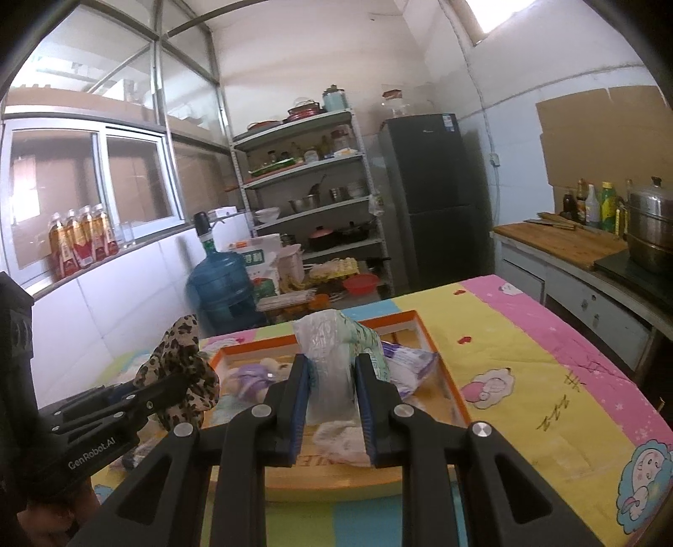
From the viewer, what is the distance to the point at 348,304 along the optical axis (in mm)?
1163

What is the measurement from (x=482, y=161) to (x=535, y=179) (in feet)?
1.988

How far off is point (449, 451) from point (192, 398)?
0.525 feet

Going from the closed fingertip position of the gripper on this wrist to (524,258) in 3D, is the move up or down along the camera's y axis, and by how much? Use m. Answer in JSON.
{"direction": "up", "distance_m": 0.177}

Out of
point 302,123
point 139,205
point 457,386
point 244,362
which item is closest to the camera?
point 457,386

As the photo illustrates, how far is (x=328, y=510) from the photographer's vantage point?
14.5cm

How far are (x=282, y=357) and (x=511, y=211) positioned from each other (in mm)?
1855

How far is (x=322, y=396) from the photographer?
112 mm

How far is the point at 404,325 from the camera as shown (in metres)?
0.338

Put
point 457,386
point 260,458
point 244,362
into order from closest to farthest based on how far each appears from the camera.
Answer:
point 260,458
point 457,386
point 244,362

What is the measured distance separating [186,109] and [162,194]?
2.994 ft

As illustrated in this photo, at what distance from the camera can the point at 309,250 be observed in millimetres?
2098

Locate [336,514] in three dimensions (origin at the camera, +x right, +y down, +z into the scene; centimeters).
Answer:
(0.2, 16.4, 14.0)

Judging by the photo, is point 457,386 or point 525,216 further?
point 525,216

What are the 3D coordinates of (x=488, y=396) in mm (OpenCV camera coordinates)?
(149, 98, 202)

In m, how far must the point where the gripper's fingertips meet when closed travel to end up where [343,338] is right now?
0.017

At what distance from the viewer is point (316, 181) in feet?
6.876

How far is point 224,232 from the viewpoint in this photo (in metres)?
1.490

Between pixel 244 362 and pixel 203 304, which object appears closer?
pixel 244 362

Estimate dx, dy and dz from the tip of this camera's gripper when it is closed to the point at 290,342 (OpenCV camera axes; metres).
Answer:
(-0.063, 0.032, 0.228)

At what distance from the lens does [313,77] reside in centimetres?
173.7

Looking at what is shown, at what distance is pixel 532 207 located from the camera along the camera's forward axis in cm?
120.6

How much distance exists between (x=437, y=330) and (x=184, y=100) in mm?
2147

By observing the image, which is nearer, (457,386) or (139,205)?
(457,386)

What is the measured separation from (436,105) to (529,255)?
77.09 inches

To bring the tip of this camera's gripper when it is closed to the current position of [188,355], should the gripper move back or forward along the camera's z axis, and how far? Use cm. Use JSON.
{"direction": "forward", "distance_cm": 2.8}

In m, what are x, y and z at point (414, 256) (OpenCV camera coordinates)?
(0.609, -0.279, 1.865)
